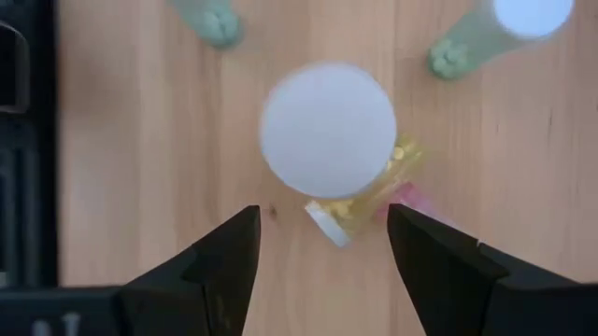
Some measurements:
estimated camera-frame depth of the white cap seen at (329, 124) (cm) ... 10.0
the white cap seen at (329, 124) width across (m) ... 0.045
